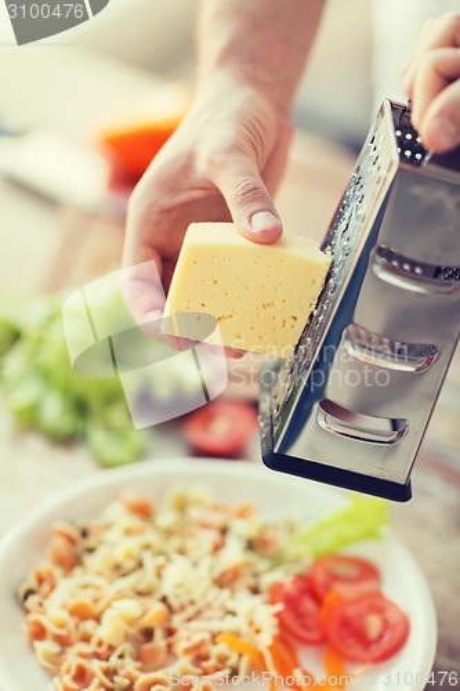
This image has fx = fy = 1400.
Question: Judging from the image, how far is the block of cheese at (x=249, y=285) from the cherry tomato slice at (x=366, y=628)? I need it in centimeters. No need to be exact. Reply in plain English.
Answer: I get 26 cm.

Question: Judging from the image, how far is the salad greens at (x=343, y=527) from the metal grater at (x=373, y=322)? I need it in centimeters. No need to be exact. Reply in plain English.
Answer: I get 26 cm.

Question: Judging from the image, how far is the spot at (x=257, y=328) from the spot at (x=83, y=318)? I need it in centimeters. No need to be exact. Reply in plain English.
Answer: I get 14 cm.

